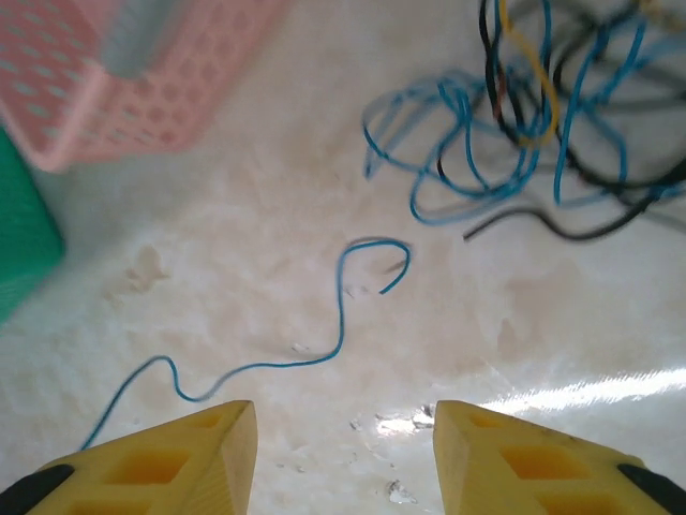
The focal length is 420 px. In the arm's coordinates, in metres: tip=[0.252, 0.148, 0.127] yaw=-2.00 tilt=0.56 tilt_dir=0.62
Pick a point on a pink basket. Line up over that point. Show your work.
Pink basket: pixel (68, 112)
Spot straight below the gripper: (464, 297)
Error right in the image ≈ -0.140 m
Error up in the image ≈ 0.081 m
Image right, in the arm's axes = (cos(yaw), sin(yaw)) = (cos(-2.00), sin(-2.00)) = (-0.416, -0.909)
Image up, in the arm's axes = (-sin(yaw), cos(yaw)) = (0.909, -0.416)
Move = error right * image right + error up * image up = -0.140 * (-0.416, -0.909) + 0.081 * (0.909, -0.416) = (0.132, 0.094) m
Goal = tip + move = (0.252, 0.148) + (0.132, 0.094) = (0.384, 0.242) m
Distance to move = sqrt(0.132^2 + 0.094^2) = 0.162 m
Lined up before the move (within 0.02 m)? 0.162 >= 0.02, so no
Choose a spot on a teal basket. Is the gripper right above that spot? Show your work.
Teal basket: pixel (32, 249)
Spot straight below the gripper: (464, 297)
Error right in the image ≈ -0.303 m
Error up in the image ≈ 0.006 m
Image right, in the arm's axes = (cos(yaw), sin(yaw)) = (cos(-2.00), sin(-2.00)) = (-0.416, -0.909)
Image up, in the arm's axes = (-sin(yaw), cos(yaw)) = (0.909, -0.416)
Move = error right * image right + error up * image up = -0.303 * (-0.416, -0.909) + 0.006 * (0.909, -0.416) = (0.132, 0.273) m
Goal = tip + move = (0.252, 0.148) + (0.132, 0.273) = (0.384, 0.421) m
Distance to move = sqrt(0.132^2 + 0.273^2) = 0.303 m
Lined up (within 0.02 m)? 0.303 >= 0.02, so no
